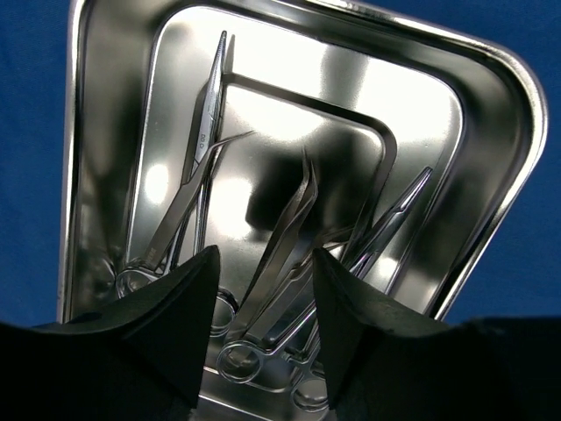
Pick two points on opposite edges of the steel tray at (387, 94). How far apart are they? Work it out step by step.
Real size ≈ 16.5 cm
Edges: (65, 160), (536, 160)
Size in the image = 536 - 65 = 471 px
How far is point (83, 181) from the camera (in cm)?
14.2
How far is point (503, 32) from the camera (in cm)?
13.2
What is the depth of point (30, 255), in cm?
20.6
